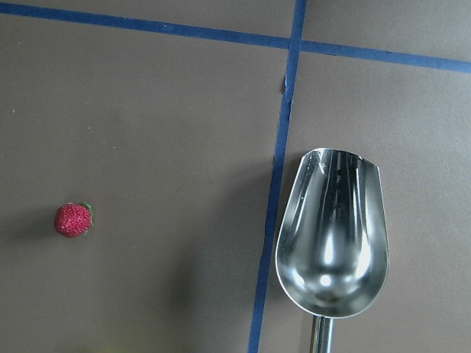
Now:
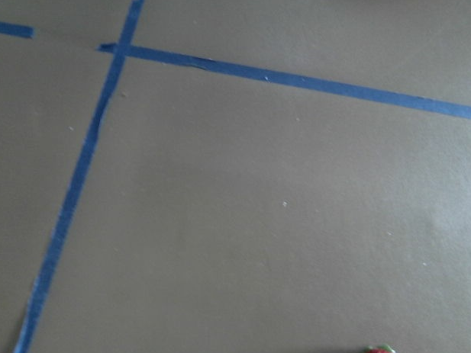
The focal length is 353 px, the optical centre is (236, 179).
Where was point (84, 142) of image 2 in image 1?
out of view
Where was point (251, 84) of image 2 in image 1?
out of view
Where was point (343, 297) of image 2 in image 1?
[58, 173]
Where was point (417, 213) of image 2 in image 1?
[110, 111]
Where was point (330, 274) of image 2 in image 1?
[48, 159]
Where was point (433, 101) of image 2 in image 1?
[125, 19]
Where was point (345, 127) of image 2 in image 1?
[55, 47]
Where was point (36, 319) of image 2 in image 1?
out of view
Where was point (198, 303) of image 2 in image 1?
out of view
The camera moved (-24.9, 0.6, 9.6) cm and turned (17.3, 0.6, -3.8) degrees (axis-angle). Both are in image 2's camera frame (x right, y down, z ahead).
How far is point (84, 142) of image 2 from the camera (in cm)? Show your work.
Same point in image 1: out of view, so can't triangulate
Depth ≈ 25.3 cm
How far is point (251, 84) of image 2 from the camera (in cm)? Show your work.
Same point in image 1: out of view, so can't triangulate
Depth ≈ 26.5 cm
